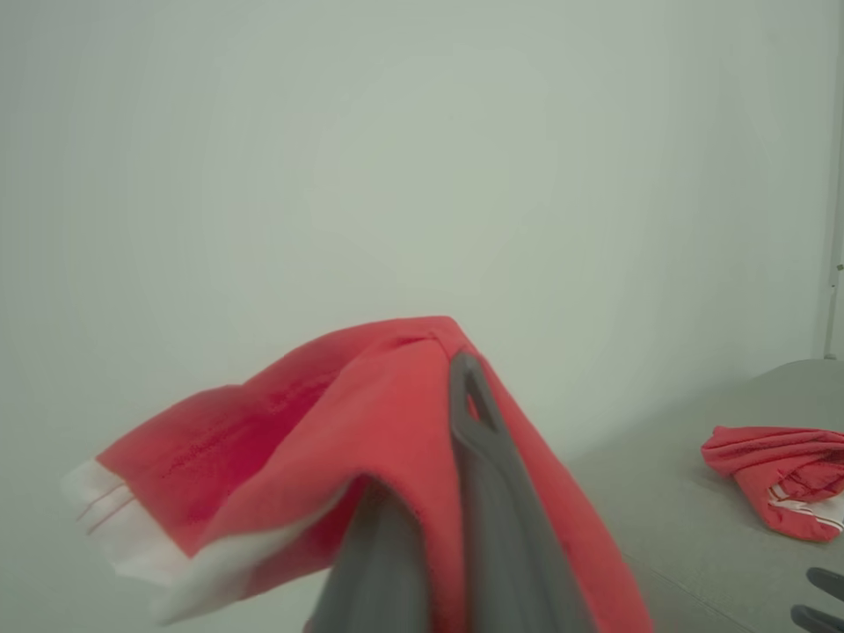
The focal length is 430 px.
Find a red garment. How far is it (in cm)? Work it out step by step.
Position in the image: (790, 464)
Opposite edges: (756, 509), (815, 430)
Size in the image = sqrt((815 - 756)^2 + (509 - 430)^2) = 99 px
Physical size ≈ 11.9 cm
Depth = focal length * physical size / size in the image = 430 * 11.9 / 99 = 51.7 cm
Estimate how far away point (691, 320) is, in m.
1.08
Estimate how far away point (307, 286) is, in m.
0.56
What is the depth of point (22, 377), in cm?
41.4
